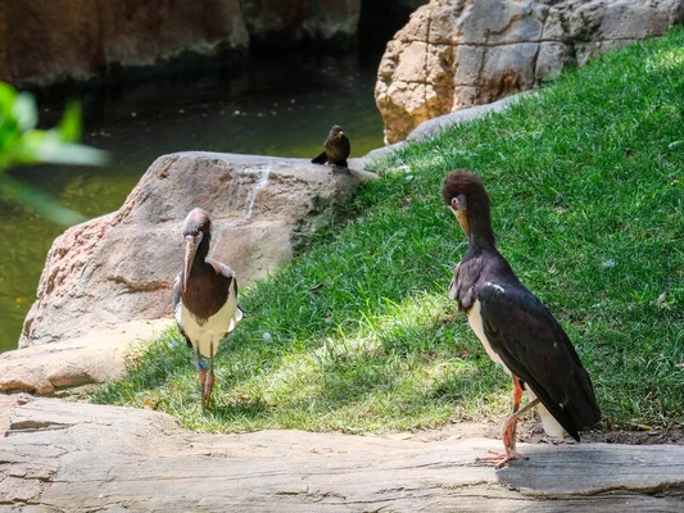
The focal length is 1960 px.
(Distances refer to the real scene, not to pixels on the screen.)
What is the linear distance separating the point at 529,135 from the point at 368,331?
4591 millimetres

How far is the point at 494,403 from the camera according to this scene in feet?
31.4

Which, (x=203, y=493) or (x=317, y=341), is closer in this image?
(x=203, y=493)

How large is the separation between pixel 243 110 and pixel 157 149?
433cm

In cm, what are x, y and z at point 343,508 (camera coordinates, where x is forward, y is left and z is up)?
(738, 0, -95)

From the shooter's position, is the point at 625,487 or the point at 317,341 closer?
the point at 625,487

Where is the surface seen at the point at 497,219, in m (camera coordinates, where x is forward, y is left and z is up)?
(13.11, -1.04, 0.24)

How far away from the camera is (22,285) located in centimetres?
2258

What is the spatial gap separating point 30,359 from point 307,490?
22.5ft

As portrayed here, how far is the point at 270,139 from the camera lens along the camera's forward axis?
32016 millimetres

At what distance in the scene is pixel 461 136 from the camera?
55.2 feet

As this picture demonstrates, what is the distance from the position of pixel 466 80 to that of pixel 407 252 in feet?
31.7

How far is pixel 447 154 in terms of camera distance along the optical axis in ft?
52.3

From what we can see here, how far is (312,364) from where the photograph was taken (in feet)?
36.7

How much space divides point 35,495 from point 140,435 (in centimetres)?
90

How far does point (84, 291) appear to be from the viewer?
52.5 feet

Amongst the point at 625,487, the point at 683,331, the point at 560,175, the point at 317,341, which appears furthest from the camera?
the point at 560,175

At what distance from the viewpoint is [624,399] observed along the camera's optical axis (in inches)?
352

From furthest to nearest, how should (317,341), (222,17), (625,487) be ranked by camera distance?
(222,17) → (317,341) → (625,487)

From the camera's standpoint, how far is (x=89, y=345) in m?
14.1

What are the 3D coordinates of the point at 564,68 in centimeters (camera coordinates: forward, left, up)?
(2076, -235, 199)

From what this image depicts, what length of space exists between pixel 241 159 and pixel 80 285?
1.68 m

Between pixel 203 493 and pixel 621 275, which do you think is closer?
pixel 203 493
